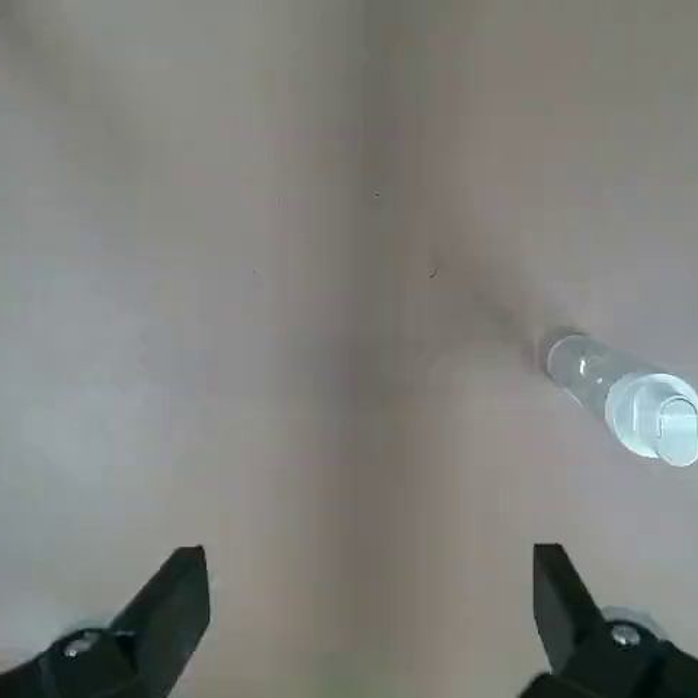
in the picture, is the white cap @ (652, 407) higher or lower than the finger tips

Higher.

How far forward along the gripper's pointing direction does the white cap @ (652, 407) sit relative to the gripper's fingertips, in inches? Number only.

8.4

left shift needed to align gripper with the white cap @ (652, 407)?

No.

